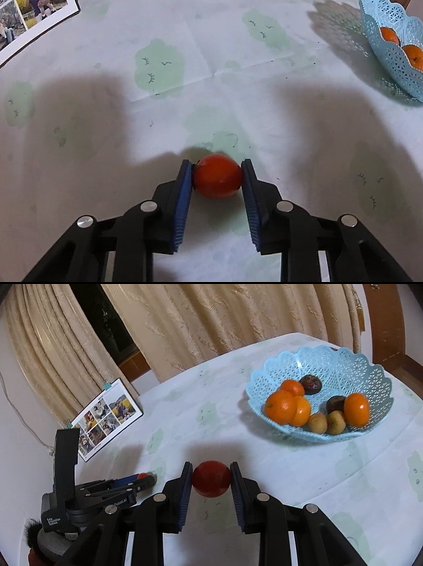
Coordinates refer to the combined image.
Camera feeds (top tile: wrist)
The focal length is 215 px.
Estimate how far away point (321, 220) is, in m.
0.07
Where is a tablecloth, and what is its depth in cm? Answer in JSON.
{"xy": [219, 20], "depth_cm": 22.2}
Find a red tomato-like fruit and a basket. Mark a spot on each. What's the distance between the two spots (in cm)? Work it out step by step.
Red tomato-like fruit: at (218, 176), depth ~ 11.0 cm
Basket: at (390, 20), depth ~ 24.2 cm
Gap in the image plane ~ 33.7 cm
Depth gap = 24.2 - 11.0 = 13.2 cm
Distance = sqrt(gap in the image plane**2 + depth gap**2) = sqrt(33.7**2 + 13.2**2) = 36.2 cm
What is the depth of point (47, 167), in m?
0.12
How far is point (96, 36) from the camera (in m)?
0.20
